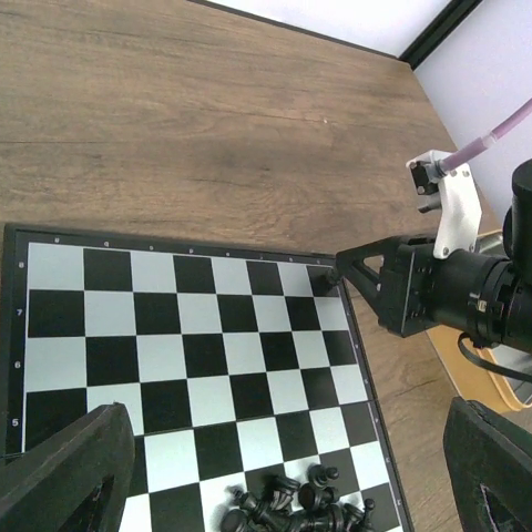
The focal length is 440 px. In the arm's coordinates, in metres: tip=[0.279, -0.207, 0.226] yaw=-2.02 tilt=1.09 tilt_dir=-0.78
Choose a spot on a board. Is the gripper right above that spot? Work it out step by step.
Board: at (232, 357)
Where the gripper would land: (93, 498)
Error right in the picture ≈ 0.073 m
Error up in the picture ≈ 0.094 m
Picture right, in the arm's axes = (cos(yaw), sin(yaw)) = (cos(-2.02), sin(-2.02)) = (-0.434, -0.901)
Picture up, in the arm's axes = (-sin(yaw), cos(yaw)) = (0.901, -0.434)
Move = error right · picture right + error up · picture up = 0.073 · (-0.434, -0.901) + 0.094 · (0.901, -0.434) = (0.053, -0.107) m
New position = tip + move = (0.279, -0.207) + (0.053, -0.107) = (0.332, -0.314) m
Length of the move = √(0.053² + (-0.107)²) = 0.119 m
Lined up (within 0.02 m)? 0.119 ≥ 0.02, so no
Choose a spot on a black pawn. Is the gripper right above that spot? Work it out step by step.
Black pawn: at (320, 476)
Where the gripper would land: (93, 498)
Error right in the picture ≈ 0.149 m
Error up in the picture ≈ 0.018 m
Picture right, in the arm's axes = (cos(yaw), sin(yaw)) = (cos(-2.02), sin(-2.02)) = (-0.434, -0.901)
Picture up, in the arm's axes = (-sin(yaw), cos(yaw)) = (0.901, -0.434)
Move = error right · picture right + error up · picture up = 0.149 · (-0.434, -0.901) + 0.018 · (0.901, -0.434) = (-0.048, -0.142) m
New position = tip + move = (0.279, -0.207) + (-0.048, -0.142) = (0.231, -0.349) m
Length of the move = √((-0.048)² + (-0.142)²) = 0.150 m
Lined up (within 0.02 m)? 0.150 ≥ 0.02, so no
